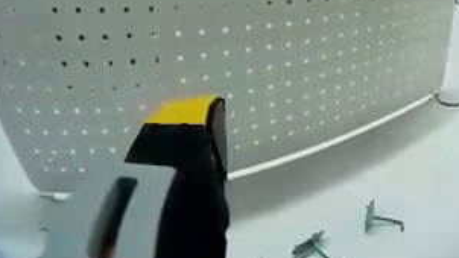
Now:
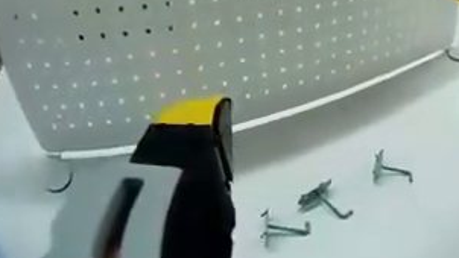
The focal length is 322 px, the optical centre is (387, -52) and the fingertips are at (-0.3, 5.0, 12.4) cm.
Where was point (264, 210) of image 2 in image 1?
out of view
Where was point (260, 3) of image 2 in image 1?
[248, 38]
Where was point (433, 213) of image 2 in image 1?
out of view
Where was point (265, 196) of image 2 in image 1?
[259, 246]
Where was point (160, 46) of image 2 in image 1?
[145, 77]
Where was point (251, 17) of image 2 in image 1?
[239, 51]
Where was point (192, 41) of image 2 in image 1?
[178, 74]
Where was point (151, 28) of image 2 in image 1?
[136, 58]
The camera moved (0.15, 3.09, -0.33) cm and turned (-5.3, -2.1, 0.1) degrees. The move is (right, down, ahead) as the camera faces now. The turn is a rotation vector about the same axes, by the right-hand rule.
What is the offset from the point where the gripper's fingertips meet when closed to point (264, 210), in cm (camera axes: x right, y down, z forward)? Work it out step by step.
Same point in image 1: out of view, so can't triangulate
Estimated depth ≈ 21.2 cm
Right of the camera ≈ -11.7 cm
Down from the camera ≈ 24.8 cm
Offset = (right, down, depth) - fingertips = (-11.7, 24.8, 21.2) - (-0.3, 5.0, 12.4) = (-11.4, 19.8, 8.8) cm
Is that point where the fingertips would close? no
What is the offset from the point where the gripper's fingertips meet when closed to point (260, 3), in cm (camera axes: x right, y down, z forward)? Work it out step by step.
Same point in image 1: (248, 38)
Lens distortion: too large to triangulate
Estimated depth ≈ 32.9 cm
Right of the camera ≈ -13.9 cm
Down from the camera ≈ 6.0 cm
Offset = (right, down, depth) - fingertips = (-13.9, 6.0, 32.9) - (-0.3, 5.0, 12.4) = (-13.6, 1.0, 20.5) cm
Is that point where the fingertips would close? no
